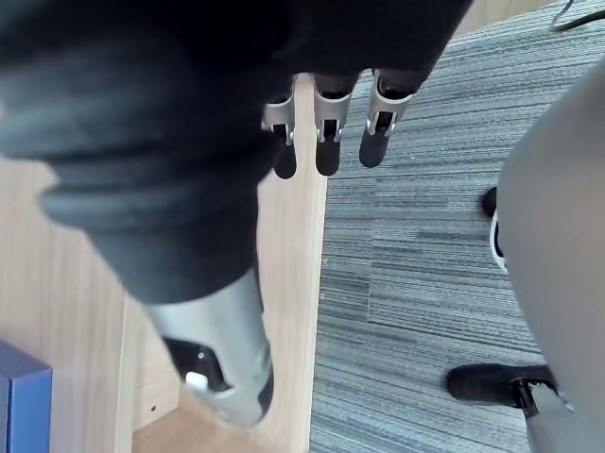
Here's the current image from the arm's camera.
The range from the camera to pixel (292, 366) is 627 millimetres.
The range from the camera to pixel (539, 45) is 496 millimetres.
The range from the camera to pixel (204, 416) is 680 millimetres.
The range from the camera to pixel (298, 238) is 638 millimetres.
